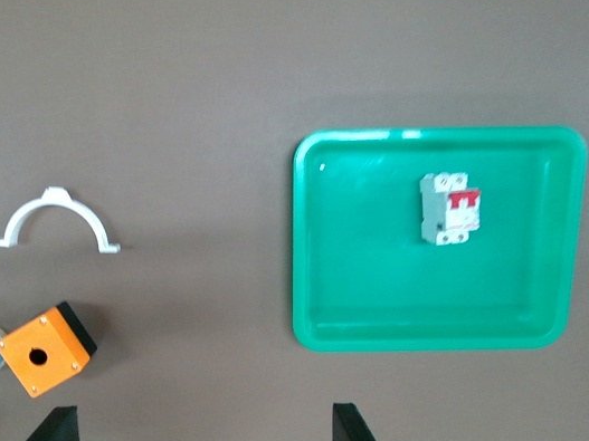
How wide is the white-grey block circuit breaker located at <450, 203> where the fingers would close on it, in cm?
~6.0 cm.
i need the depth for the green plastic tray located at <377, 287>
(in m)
~0.541 m.
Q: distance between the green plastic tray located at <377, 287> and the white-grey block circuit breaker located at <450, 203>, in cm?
~13.8 cm.
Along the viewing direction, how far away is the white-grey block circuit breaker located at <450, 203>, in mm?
~454 mm.
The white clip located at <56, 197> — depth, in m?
~0.512 m.
